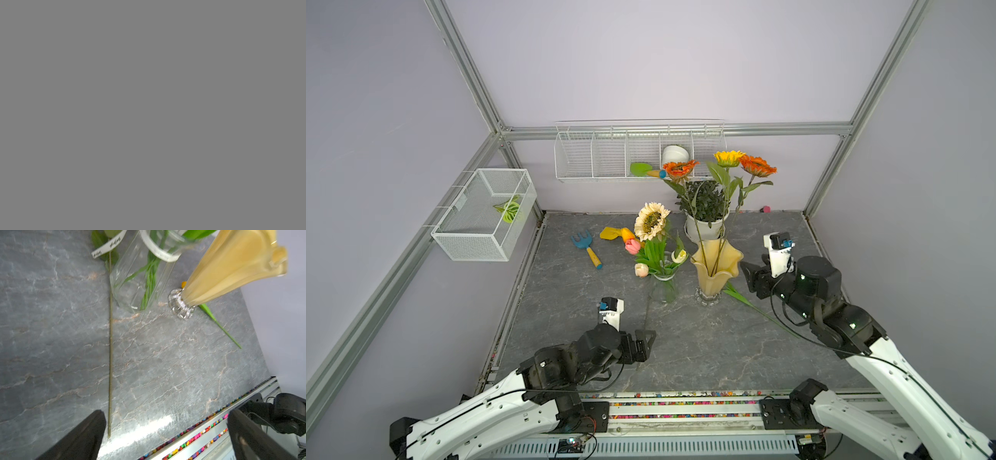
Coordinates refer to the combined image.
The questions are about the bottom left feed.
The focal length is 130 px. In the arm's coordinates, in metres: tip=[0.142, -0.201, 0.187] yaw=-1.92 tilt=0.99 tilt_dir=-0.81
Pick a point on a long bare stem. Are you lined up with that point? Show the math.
Long bare stem: pixel (111, 349)
Where the gripper would land, going straight down: (111, 406)
Gap right in the picture ≈ -0.013 m
Gap up in the picture ≈ 0.094 m
Picture right, in the arm's axes = (cos(yaw), sin(yaw)) = (cos(-1.92), sin(-1.92)) = (-0.342, -0.940)
Picture up, in the arm's axes = (-sin(yaw), cos(yaw)) = (0.940, -0.342)
Move = gap right * picture right + gap up * picture up = -0.013 * (-0.342, -0.940) + 0.094 * (0.940, -0.342) = (0.093, -0.020) m
Goal = tip + move = (0.142, -0.201) + (0.093, -0.020) = (0.235, -0.221) m
Length of the move = sqrt(0.093^2 + (-0.020)^2) = 0.095 m
Lined up (within 0.02 m)? 0.095 >= 0.02, so no
